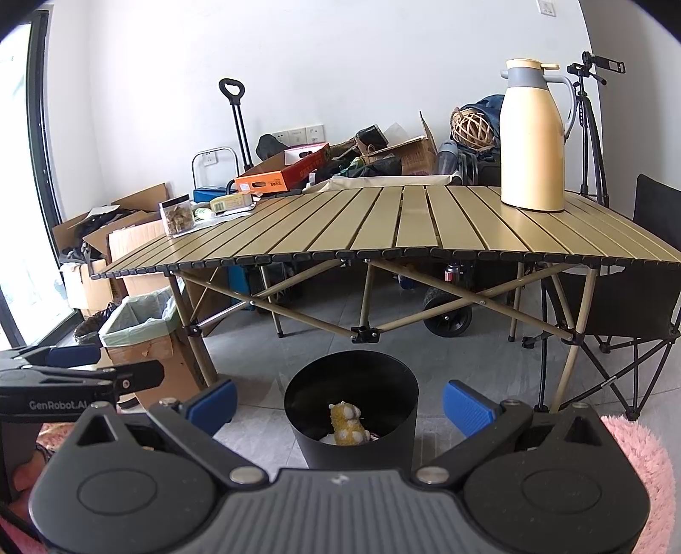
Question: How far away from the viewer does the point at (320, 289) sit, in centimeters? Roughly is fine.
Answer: Approximately 149 centimeters.

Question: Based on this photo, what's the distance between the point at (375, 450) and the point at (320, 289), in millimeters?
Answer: Approximately 1116 millimeters.

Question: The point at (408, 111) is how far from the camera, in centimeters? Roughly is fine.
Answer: Approximately 120 centimeters.

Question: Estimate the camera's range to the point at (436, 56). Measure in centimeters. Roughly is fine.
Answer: Approximately 103 centimeters.

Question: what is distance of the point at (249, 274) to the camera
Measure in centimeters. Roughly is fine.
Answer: Approximately 129 centimeters.

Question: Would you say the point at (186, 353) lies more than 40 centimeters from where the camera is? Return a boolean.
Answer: True

